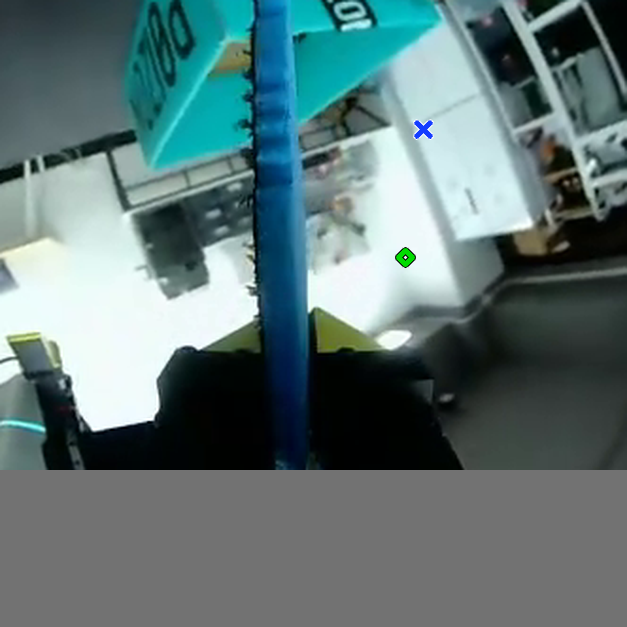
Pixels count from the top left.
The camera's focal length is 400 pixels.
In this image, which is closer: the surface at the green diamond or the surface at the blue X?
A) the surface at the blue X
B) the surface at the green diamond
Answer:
A)
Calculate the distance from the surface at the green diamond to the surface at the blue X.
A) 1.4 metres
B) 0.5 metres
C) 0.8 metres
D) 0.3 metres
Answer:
A)
